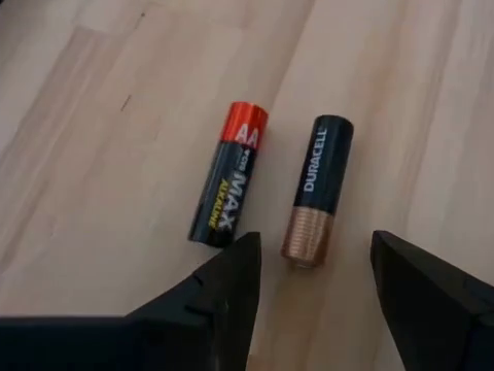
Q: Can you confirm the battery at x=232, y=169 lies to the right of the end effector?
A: Nope.
